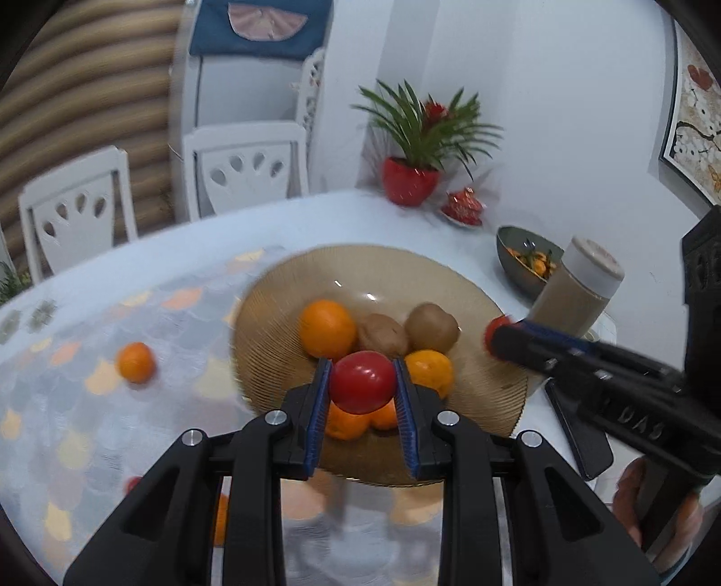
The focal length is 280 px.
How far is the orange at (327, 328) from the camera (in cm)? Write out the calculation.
True span ~ 5.5 cm
Opposite edges: (299, 325), (356, 333)
Apparent span = sqrt((356 - 299)**2 + (333 - 325)**2) = 58 px
Distance from the camera = focal length * true span / apparent span = 280 * 5.5 / 58 = 26.6 cm
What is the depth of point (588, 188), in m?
0.46
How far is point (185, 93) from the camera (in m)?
0.64
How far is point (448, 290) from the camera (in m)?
0.32
